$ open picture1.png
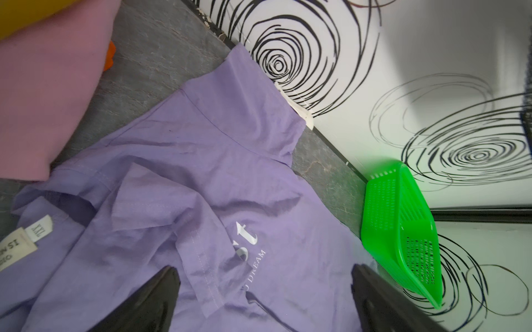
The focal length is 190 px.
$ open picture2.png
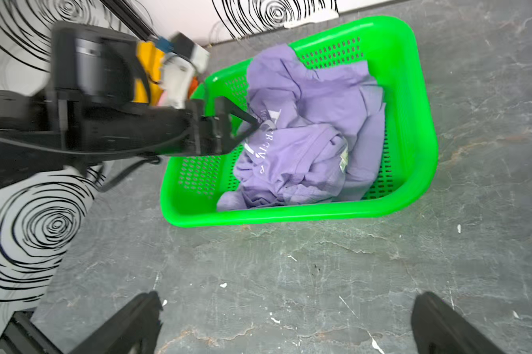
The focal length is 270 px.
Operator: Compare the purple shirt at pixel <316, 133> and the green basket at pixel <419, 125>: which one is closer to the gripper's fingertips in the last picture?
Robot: The green basket
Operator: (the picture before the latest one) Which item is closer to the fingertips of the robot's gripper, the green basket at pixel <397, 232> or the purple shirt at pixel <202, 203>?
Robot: The purple shirt
